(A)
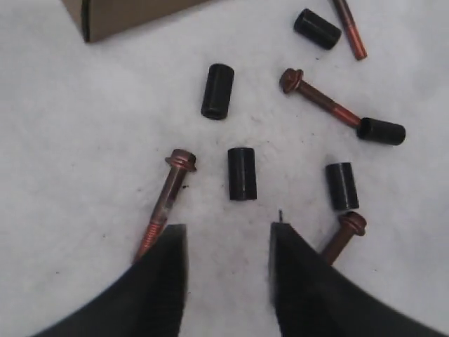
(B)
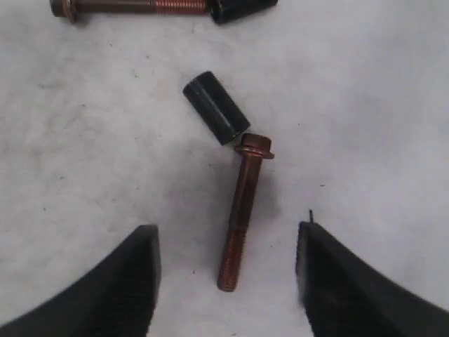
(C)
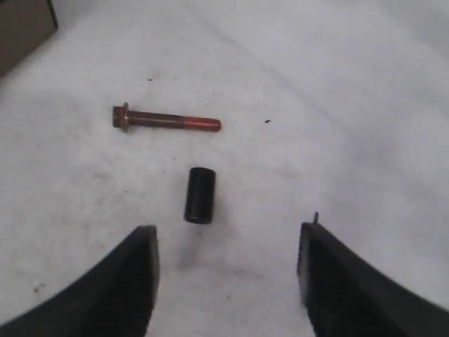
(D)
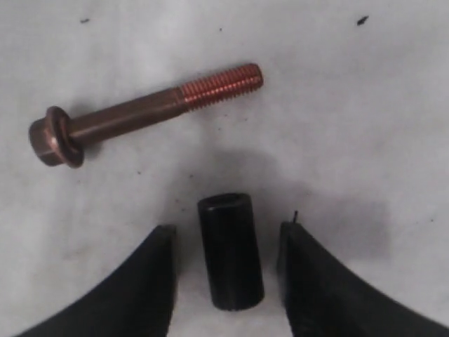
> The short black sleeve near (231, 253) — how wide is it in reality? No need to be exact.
2 centimetres
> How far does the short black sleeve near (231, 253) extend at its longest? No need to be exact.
4 centimetres
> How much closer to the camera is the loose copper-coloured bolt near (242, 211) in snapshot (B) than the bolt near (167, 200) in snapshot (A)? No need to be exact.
4 centimetres
